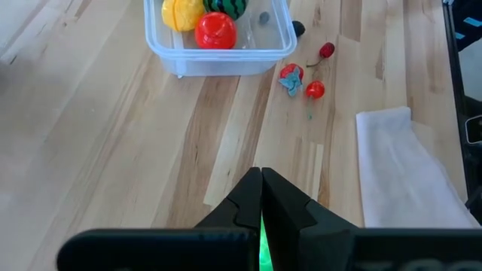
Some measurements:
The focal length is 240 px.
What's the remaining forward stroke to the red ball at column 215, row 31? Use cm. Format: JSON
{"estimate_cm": 22.9}
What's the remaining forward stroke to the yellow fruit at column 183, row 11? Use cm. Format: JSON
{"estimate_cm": 24.2}
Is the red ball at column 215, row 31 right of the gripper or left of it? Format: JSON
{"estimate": "left"}
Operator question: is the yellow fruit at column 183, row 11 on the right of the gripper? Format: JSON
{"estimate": false}
